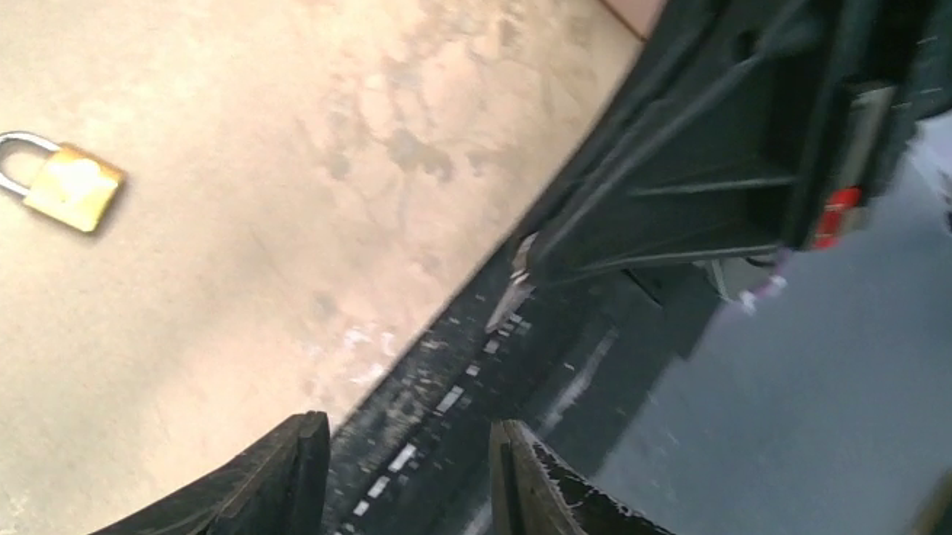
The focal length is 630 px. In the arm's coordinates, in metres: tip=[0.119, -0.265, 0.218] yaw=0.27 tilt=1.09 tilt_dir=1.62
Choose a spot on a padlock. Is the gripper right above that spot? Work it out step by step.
Padlock: pixel (79, 180)
Where the gripper would land: (272, 443)
Error right in the picture ≈ -0.105 m
Error up in the picture ≈ 0.128 m
Picture right, in the arm's axes = (cos(yaw), sin(yaw)) = (cos(0.27), sin(0.27)) = (0.964, 0.267)
Picture up, in the arm's axes = (-sin(yaw), cos(yaw)) = (-0.267, 0.964)
Move = error right · picture right + error up · picture up = -0.105 · (0.964, 0.267) + 0.128 · (-0.267, 0.964) = (-0.135, 0.095) m
New position = tip + move = (0.119, -0.265) + (-0.135, 0.095) = (-0.016, -0.170) m
Length of the move = √((-0.135)² + 0.095²) = 0.165 m
Lined up (within 0.02 m)? 0.165 ≥ 0.02, so no
